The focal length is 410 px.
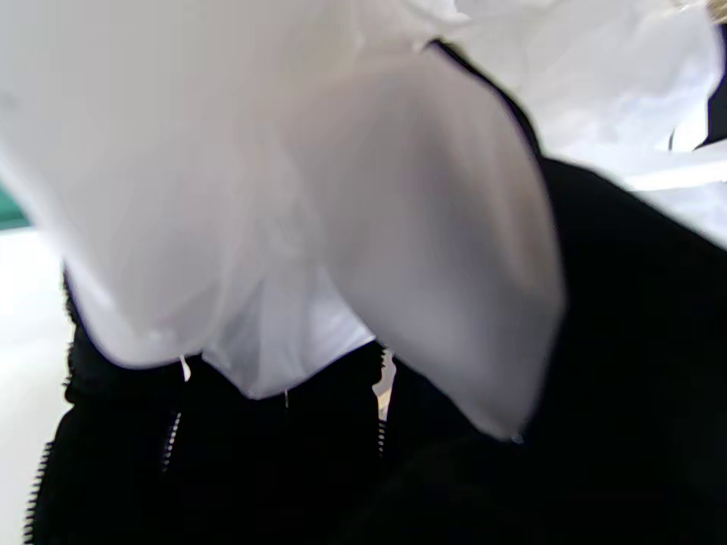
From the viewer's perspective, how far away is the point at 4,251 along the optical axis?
41.6 cm

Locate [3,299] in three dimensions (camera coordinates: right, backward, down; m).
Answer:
(-0.402, -0.416, 0.030)

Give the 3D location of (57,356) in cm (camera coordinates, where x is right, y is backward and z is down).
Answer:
(-36.7, -45.7, 10.1)

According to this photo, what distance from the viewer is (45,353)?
1.463ft

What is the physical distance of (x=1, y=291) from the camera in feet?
1.361

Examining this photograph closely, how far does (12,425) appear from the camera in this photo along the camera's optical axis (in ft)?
1.388

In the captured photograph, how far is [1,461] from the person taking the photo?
0.415m

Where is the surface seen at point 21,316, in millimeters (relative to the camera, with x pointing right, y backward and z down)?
(-392, -430, 50)

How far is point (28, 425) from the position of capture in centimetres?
43.4

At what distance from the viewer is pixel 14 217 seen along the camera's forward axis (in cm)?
12.5

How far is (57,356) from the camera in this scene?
17.94 inches

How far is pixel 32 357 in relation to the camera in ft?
1.435
